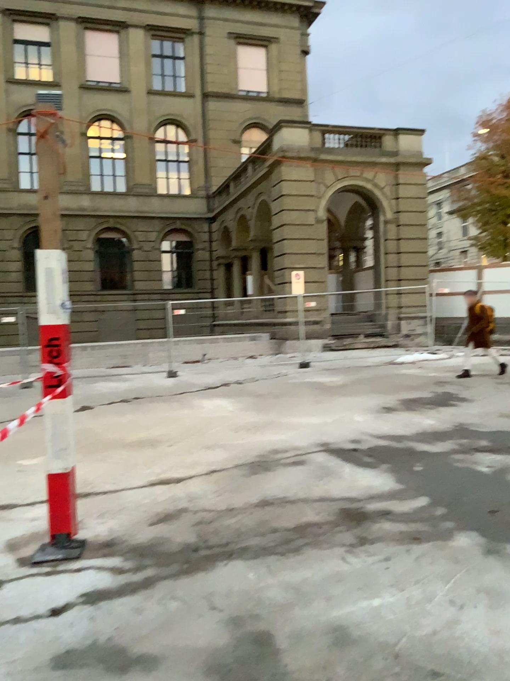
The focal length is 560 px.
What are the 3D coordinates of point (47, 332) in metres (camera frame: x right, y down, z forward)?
(-1.39, 0.00, 3.82)

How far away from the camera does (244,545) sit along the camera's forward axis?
363cm

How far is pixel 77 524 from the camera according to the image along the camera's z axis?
13.8ft

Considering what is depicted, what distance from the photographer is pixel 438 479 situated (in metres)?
4.64

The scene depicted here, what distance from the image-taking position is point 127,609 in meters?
2.91

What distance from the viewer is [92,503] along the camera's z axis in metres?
4.64

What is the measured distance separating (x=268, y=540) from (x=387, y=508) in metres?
0.98

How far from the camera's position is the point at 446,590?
9.47ft

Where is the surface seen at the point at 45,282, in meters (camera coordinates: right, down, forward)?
(-1.39, -0.34, 3.76)

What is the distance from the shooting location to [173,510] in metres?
4.37

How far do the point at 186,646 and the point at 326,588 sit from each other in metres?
0.82

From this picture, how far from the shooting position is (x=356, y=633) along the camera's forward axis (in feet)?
8.38

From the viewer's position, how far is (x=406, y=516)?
155 inches

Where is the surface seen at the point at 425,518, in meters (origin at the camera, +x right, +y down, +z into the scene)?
(1.17, 1.27, 3.87)
